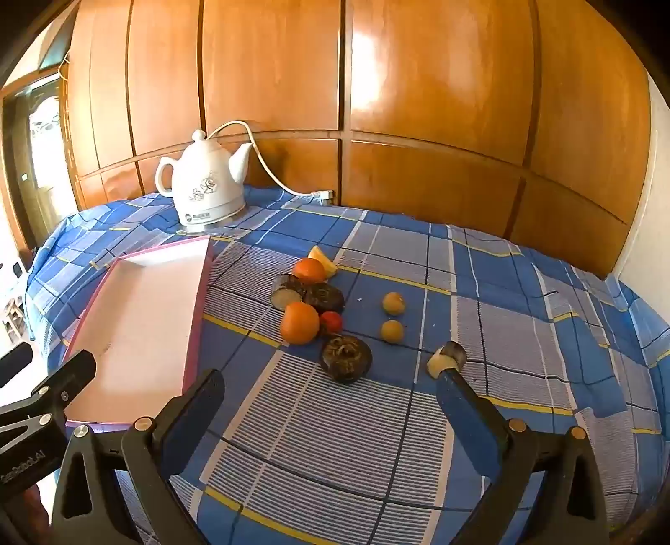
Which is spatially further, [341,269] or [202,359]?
[341,269]

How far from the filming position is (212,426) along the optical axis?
0.581 ft

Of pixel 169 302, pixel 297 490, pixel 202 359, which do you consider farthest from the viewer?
pixel 169 302

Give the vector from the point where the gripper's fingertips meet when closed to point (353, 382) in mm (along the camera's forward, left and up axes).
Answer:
(86, -19, -41)

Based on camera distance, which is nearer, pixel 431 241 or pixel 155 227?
pixel 431 241

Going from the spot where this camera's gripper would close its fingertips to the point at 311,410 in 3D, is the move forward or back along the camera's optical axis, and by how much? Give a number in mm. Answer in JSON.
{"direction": "forward", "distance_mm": 70}

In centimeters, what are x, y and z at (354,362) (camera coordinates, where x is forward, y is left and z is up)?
(21.5, -2.1, -5.9)

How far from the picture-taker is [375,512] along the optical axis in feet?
0.43

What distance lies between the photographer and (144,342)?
0.775 ft

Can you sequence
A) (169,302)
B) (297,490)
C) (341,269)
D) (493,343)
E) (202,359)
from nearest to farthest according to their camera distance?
(297,490), (202,359), (493,343), (169,302), (341,269)

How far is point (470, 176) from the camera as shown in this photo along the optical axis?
1.382 feet

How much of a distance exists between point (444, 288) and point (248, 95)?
571 mm

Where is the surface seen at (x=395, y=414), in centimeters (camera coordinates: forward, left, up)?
(19.7, -5.6, -10.3)

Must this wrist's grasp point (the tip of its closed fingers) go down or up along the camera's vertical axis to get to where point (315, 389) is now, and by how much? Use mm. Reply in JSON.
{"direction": "down", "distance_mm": 48}

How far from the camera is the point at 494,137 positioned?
351 millimetres

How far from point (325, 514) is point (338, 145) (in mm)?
577

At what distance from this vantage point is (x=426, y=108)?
1.208 ft

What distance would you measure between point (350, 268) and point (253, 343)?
0.572 ft

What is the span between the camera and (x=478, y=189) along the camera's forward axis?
0.43m

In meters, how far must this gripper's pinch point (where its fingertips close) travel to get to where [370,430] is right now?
0.10

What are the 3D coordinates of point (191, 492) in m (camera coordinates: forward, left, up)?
(0.133, 0.108, -0.155)

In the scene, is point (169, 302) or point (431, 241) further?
point (431, 241)

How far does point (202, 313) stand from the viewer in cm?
27.2

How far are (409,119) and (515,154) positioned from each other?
223 millimetres

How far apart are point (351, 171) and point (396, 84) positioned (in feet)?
0.70

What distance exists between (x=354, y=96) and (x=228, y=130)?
319mm

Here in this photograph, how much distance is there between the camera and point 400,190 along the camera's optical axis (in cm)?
49.5
